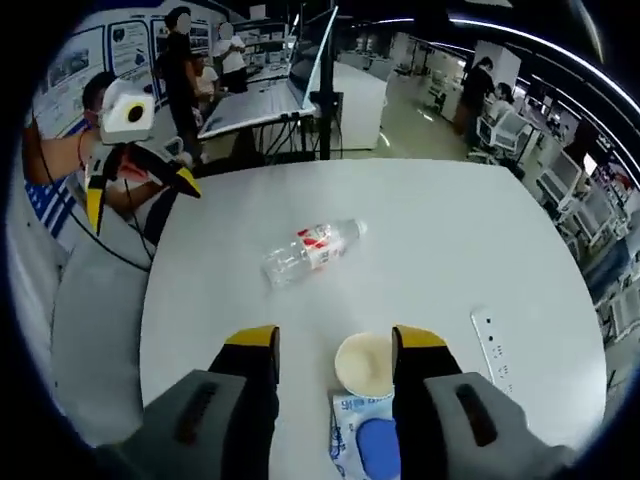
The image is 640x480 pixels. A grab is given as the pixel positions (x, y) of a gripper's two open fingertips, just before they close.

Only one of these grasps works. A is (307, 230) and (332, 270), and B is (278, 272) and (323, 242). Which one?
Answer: A

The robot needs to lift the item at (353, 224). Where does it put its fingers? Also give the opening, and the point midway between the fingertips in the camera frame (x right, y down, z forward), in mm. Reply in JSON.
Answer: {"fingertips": [[288, 238], [317, 278]], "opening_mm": 85, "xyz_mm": [-45, 36, 315]}

